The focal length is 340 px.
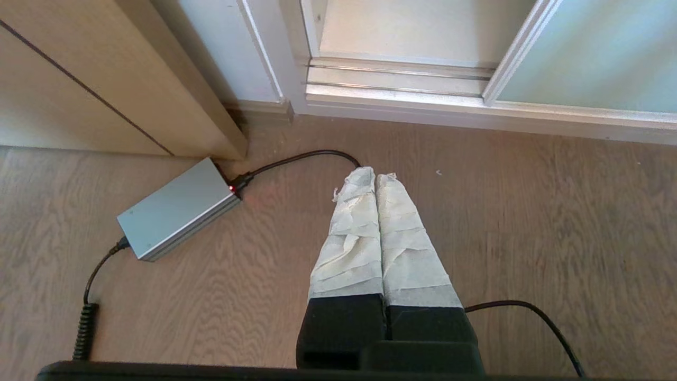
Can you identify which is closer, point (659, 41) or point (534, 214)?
point (659, 41)

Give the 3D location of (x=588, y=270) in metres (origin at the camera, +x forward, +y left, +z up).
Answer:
(0.651, -0.475, -0.144)

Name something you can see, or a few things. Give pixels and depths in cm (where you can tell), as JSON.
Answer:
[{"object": "grey power brick", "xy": [176, 208], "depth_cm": 66.6}, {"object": "black cable", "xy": [307, 155]}, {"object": "brown wood floor", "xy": [528, 221], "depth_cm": 68.4}]

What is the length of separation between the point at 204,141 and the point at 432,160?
45.5cm

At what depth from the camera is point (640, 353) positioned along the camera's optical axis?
606 millimetres

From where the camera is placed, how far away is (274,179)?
2.398 feet

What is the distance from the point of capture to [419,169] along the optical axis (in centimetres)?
72.5

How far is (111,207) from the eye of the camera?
2.379 ft

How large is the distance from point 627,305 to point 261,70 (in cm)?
78.2

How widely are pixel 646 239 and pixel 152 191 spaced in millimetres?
991

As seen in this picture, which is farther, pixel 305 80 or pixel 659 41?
pixel 305 80

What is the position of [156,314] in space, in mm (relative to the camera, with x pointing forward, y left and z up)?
(659, 344, -228)

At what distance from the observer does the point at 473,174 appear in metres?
0.717

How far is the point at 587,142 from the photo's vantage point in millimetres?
728

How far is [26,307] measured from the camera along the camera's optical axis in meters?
0.672

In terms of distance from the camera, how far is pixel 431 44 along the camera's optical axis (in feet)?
2.380

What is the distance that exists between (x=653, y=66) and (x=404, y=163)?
421mm
